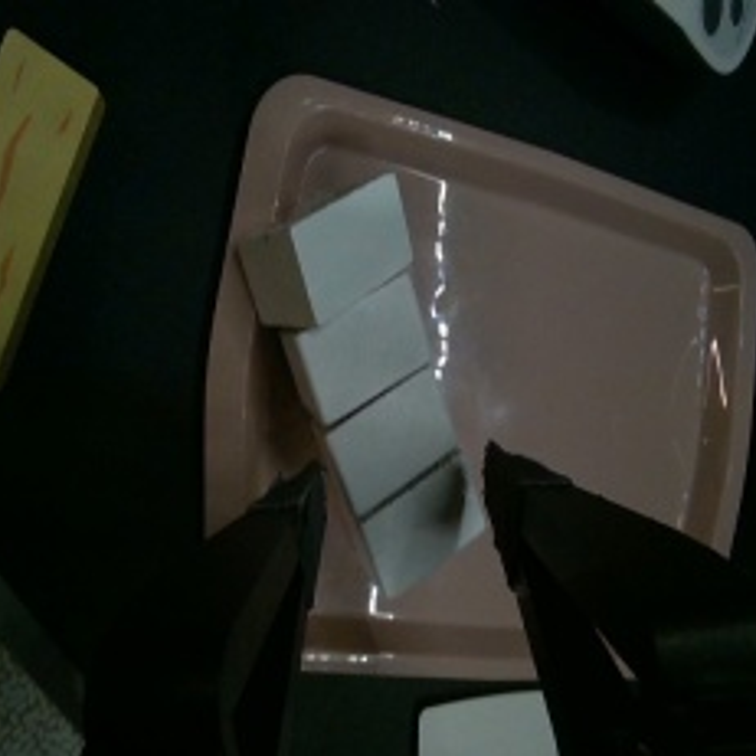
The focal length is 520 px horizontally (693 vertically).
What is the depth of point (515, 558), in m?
0.126
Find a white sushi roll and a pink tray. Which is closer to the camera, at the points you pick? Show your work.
White sushi roll: at (371, 361), depth: about 15.1 cm
Pink tray: at (633, 312), depth: about 22.1 cm
Comparison: 15.1 < 22.1
Answer: white sushi roll
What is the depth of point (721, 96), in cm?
23.0
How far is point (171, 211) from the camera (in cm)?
17.2
